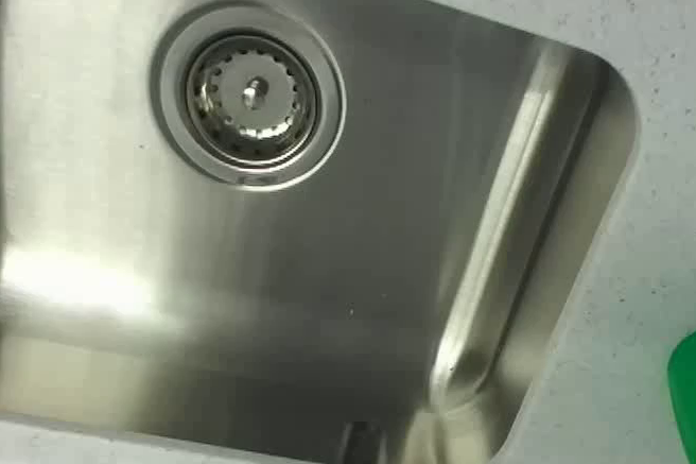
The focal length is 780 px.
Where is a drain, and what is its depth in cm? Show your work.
Pixel: (248, 99)
Endpoints: (209, 174), (287, 17)
Size in the image = sqrt((287 - 209)^2 + (174 - 17)^2) = 175 px
Physical size: about 11.4 cm
Depth = focal length * physical size / size in the image = 780 * 11.4 / 175 = 50.8 cm
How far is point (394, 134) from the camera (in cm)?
51.9
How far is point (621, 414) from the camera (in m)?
0.460
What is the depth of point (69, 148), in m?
0.503
